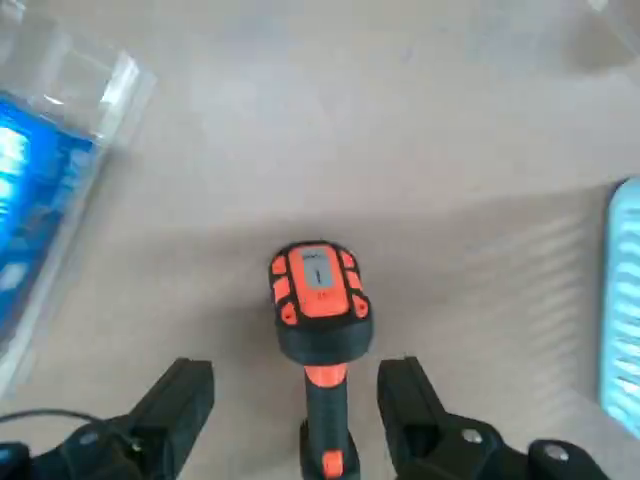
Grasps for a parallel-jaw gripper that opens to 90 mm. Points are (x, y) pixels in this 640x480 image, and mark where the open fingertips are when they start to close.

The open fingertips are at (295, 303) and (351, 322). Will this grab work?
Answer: No

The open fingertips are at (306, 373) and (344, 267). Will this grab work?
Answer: No

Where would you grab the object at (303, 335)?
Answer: [[266, 294], [378, 330]]

